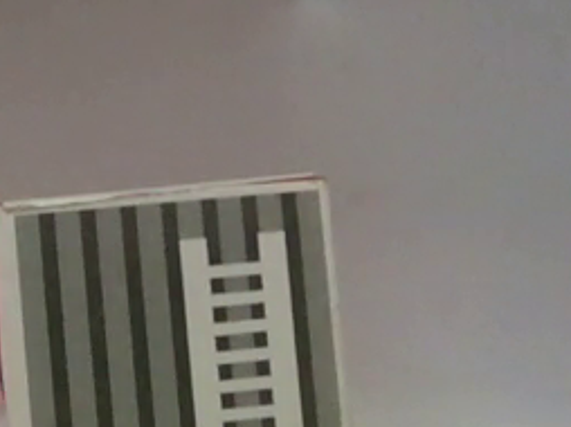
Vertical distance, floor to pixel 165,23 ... 0 mm.
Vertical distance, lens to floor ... 252 mm.
